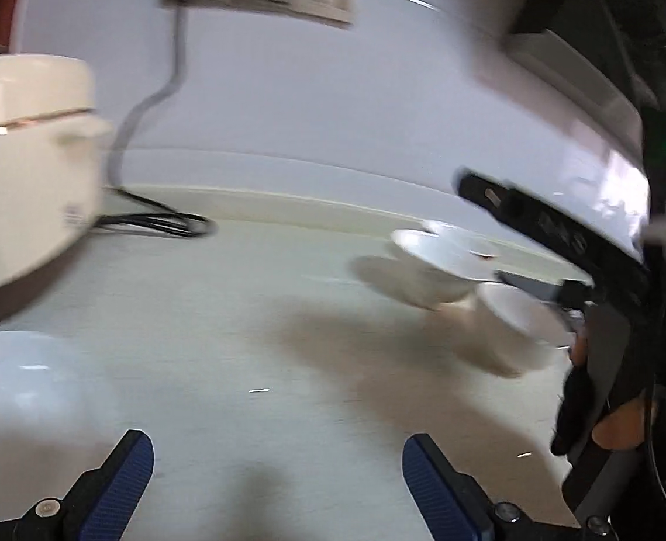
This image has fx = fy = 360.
Measured from the camera, the bowls at (434, 278) is 34.8 cm away.
Measured from the camera, the surface at (254, 87) is 42.5 cm away.
Measured from the camera, the surface at (389, 33) is 42.3 cm away.
Measured from the camera, the surface at (365, 229) is 54.4 cm away.
Measured from the camera, the surface at (384, 195) is 53.9 cm away.
Measured from the camera, the surface at (183, 54) is 37.9 cm away.
